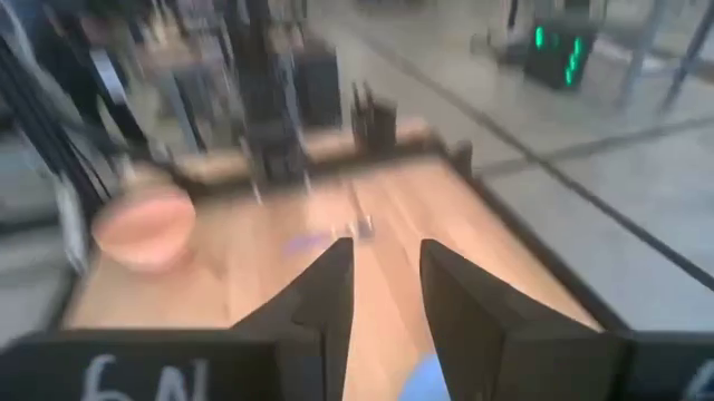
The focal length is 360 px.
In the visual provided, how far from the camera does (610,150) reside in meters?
2.510

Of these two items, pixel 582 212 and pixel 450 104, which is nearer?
pixel 582 212

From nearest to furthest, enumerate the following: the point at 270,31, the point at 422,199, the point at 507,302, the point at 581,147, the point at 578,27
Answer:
the point at 507,302 < the point at 270,31 < the point at 422,199 < the point at 581,147 < the point at 578,27

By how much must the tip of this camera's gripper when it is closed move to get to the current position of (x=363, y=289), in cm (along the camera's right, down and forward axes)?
(0.0, 11.9, 44.4)

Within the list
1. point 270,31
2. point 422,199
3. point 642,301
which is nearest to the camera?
point 270,31

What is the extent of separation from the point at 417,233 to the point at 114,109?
2.129m

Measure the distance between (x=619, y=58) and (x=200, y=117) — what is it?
3.995 meters

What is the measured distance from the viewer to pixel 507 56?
3.968 meters

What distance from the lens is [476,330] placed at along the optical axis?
0.068m

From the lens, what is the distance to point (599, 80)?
3.507 metres

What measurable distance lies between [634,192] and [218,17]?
8.096 feet

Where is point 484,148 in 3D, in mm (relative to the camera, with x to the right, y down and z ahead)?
(931, -364, 2622)

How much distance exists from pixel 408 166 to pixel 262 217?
34.3 cm

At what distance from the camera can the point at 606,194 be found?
2.126 metres

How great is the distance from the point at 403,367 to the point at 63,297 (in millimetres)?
537

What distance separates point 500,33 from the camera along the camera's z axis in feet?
13.999

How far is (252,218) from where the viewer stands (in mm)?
701

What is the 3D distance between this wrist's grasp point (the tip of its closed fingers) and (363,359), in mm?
400

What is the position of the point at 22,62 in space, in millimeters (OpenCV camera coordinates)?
(-489, -200, 527)

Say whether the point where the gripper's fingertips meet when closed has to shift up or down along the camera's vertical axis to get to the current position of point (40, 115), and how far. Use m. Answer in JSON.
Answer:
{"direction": "up", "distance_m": 0.150}

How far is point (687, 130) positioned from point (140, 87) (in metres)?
3.693

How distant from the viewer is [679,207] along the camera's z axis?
1992 millimetres

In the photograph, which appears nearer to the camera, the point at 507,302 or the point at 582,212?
the point at 507,302

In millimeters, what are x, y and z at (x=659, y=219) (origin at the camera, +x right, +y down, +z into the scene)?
(1632, 114, 1926)

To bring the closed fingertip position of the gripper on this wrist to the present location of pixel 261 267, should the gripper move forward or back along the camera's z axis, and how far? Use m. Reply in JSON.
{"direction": "forward", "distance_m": 0.488}

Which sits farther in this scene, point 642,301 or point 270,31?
point 642,301

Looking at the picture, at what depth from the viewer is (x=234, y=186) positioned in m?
0.767
